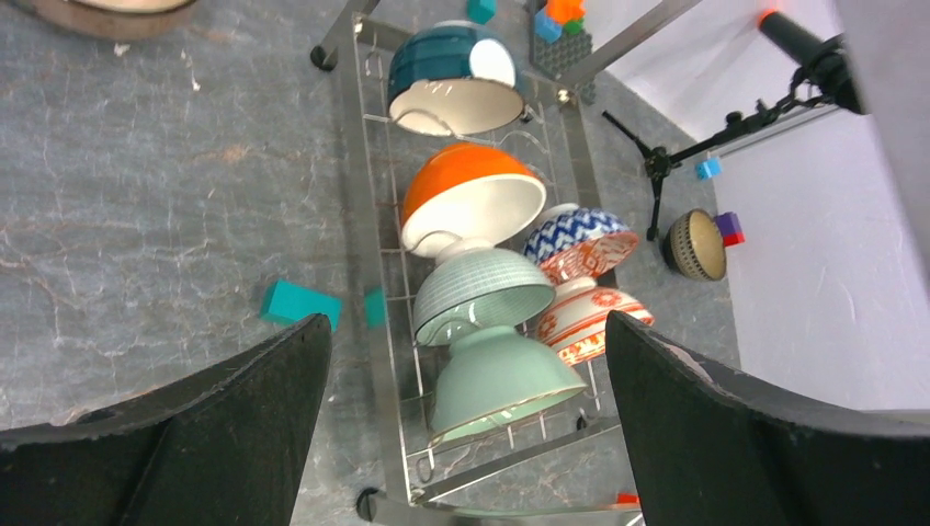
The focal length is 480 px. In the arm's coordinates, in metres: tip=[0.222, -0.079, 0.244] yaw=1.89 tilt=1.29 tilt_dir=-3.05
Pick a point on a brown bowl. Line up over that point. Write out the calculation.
Brown bowl: pixel (137, 22)
Going straight down, the gripper lands at: (256, 381)
Gap right in the picture ≈ -0.112 m
Gap up in the picture ≈ 0.200 m
Picture right, in the arm's axes = (cos(yaw), sin(yaw)) = (cos(1.89), sin(1.89)) = (-0.314, 0.949)
Picture up, in the arm's axes = (-sin(yaw), cos(yaw)) = (-0.949, -0.314)
Move = gap right × picture right + gap up × picture up = -0.112 × (-0.314, 0.949) + 0.200 × (-0.949, -0.314) = (-0.155, -0.169) m
Target = tip + move = (0.222, -0.079) + (-0.155, -0.169) = (0.067, -0.248) m
Distance to move = √((-0.155)² + (-0.169)²) = 0.229 m
Lined up already (within 0.02 m)? 0.229 ≥ 0.02, so no
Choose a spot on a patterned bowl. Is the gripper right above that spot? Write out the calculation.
Patterned bowl: pixel (579, 241)
Going straight down, the gripper lands at: (256, 381)
Gap right in the picture ≈ 0.216 m
Gap up in the picture ≈ 0.118 m
Picture right, in the arm's axes = (cos(yaw), sin(yaw)) = (cos(1.89), sin(1.89)) = (-0.314, 0.949)
Picture up, in the arm's axes = (-sin(yaw), cos(yaw)) = (-0.949, -0.314)
Move = gap right × picture right + gap up × picture up = 0.216 × (-0.314, 0.949) + 0.118 × (-0.949, -0.314) = (-0.180, 0.168) m
Target = tip + move = (0.222, -0.079) + (-0.180, 0.168) = (0.042, 0.089) m
Distance to move = √((-0.180)² + 0.168²) = 0.246 m
Lined up (within 0.02 m)? 0.246 ≥ 0.02, so no
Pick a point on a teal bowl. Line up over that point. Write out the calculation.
Teal bowl: pixel (453, 81)
Going straight down, the gripper lands at: (256, 381)
Gap right in the picture ≈ 0.072 m
Gap up in the picture ≈ 0.202 m
Picture right, in the arm's axes = (cos(yaw), sin(yaw)) = (cos(1.89), sin(1.89)) = (-0.314, 0.949)
Picture up, in the arm's axes = (-sin(yaw), cos(yaw)) = (-0.949, -0.314)
Move = gap right × picture right + gap up × picture up = 0.072 × (-0.314, 0.949) + 0.202 × (-0.949, -0.314) = (-0.214, 0.005) m
Target = tip + move = (0.222, -0.079) + (-0.214, 0.005) = (0.008, -0.074) m
Distance to move = √((-0.214)² + 0.005²) = 0.214 m
Lined up already (within 0.02 m)? 0.214 ≥ 0.02, so no
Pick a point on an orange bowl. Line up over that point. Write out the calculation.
Orange bowl: pixel (476, 194)
Going straight down, the gripper lands at: (256, 381)
Gap right in the picture ≈ 0.098 m
Gap up in the picture ≈ 0.124 m
Picture right, in the arm's axes = (cos(yaw), sin(yaw)) = (cos(1.89), sin(1.89)) = (-0.314, 0.949)
Picture up, in the arm's axes = (-sin(yaw), cos(yaw)) = (-0.949, -0.314)
Move = gap right × picture right + gap up × picture up = 0.098 × (-0.314, 0.949) + 0.124 × (-0.949, -0.314) = (-0.148, 0.054) m
Target = tip + move = (0.222, -0.079) + (-0.148, 0.054) = (0.074, -0.025) m
Distance to move = √((-0.148)² + 0.054²) = 0.158 m
Lined up already (within 0.02 m)? 0.158 ≥ 0.02, so no
